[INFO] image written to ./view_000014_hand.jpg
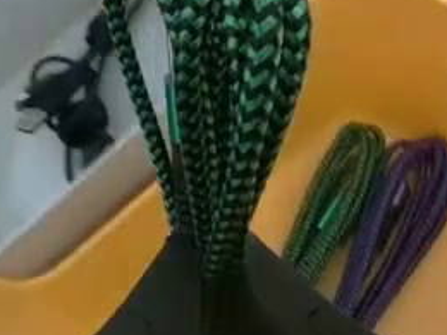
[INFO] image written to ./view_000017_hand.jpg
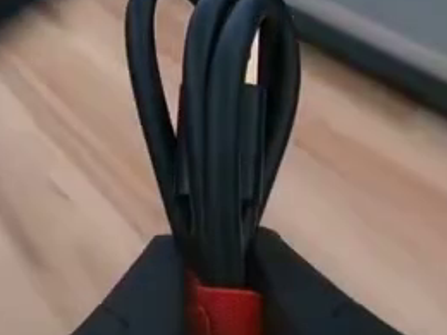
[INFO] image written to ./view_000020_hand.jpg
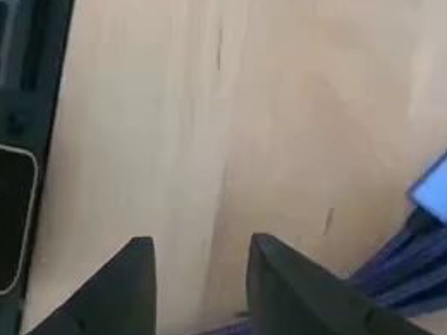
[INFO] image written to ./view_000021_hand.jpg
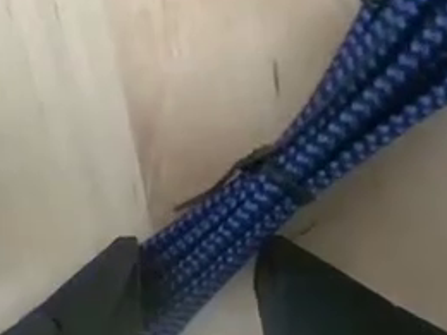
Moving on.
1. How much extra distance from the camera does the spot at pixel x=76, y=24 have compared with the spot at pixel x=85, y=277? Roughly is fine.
2 cm
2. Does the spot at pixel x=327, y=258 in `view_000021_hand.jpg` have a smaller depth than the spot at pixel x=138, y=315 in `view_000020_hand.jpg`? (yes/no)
No
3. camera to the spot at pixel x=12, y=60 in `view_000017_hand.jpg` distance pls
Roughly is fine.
49 cm
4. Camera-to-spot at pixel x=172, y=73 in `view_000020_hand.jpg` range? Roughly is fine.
16 cm
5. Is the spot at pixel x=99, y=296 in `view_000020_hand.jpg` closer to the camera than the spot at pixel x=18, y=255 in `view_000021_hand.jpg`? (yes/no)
Yes
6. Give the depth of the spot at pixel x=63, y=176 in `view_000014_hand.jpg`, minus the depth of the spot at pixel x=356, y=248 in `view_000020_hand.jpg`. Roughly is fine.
13 cm
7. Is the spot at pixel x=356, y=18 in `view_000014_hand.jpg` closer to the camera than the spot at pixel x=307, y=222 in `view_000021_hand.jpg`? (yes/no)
No
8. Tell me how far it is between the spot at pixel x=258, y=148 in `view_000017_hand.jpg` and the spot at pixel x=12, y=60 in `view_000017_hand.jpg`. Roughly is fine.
45 cm
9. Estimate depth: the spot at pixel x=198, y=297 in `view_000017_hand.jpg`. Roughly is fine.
9 cm
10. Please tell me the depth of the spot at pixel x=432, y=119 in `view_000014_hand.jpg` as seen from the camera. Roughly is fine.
22 cm
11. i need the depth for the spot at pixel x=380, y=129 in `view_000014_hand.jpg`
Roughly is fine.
24 cm
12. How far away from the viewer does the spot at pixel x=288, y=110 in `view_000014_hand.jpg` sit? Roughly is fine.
8 cm
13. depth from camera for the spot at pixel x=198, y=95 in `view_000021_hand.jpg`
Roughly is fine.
10 cm
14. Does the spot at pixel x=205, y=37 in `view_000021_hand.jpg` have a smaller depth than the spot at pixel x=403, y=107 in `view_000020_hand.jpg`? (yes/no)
Yes
